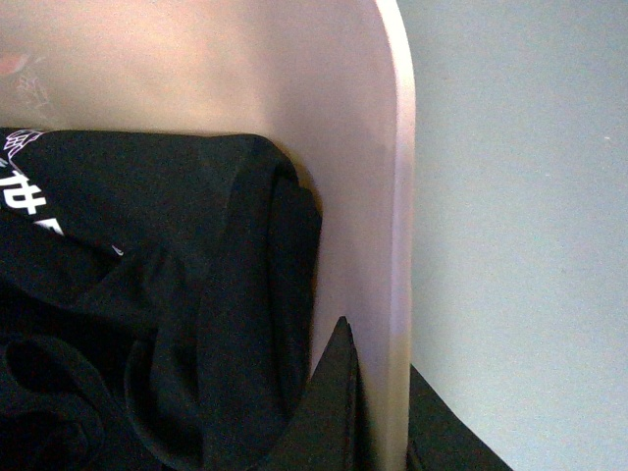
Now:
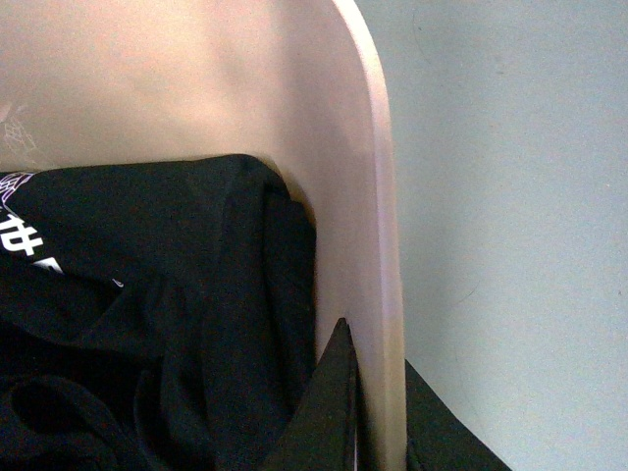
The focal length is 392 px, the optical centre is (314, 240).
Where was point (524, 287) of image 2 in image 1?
[478, 271]
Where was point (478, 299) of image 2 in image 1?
[436, 284]
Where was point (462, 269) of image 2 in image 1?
[420, 257]
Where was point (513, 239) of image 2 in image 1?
[466, 228]
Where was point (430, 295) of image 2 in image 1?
hidden
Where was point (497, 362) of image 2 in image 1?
[456, 341]
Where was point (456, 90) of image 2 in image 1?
hidden
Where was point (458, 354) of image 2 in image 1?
[420, 336]
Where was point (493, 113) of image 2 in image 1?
[441, 114]
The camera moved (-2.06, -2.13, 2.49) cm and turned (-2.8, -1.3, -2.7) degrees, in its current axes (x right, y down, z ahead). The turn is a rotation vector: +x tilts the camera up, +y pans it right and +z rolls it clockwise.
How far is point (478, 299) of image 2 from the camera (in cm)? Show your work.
Match in image 1: (436, 284)
Lens distortion: small
Without the rotation = (436, 284) rotated by (2.8, 1.3, 2.7) degrees = (443, 271)
Parallax in x = 443 - 478 = -35 px
Pixels from centre = 443 - 314 = 129 px
Depth = (focal length * move right - pixels from centre * move ahead) / parallax = (392 * (-2.06) - 129 * 2.49) / (-35) = (-807.52 - 321.21) / (-35) = -1128.73 / (-35) = 32.2 cm
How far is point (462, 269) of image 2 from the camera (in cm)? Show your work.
Match in image 1: (420, 257)
Lens distortion: small
Without the rotation = (420, 257) rotated by (2.8, 1.3, 2.7) degrees = (429, 243)
Parallax in x = 429 - 462 = -33 px
Pixels from centre = 429 - 314 = 115 px
Depth = (focal length * move right - pixels from centre * move ahead) / parallax = (392 * (-2.06) - 115 * 2.49) / (-33) = (-807.52 - 286.35) / (-33) = -1093.87 / (-33) = 33.1 cm
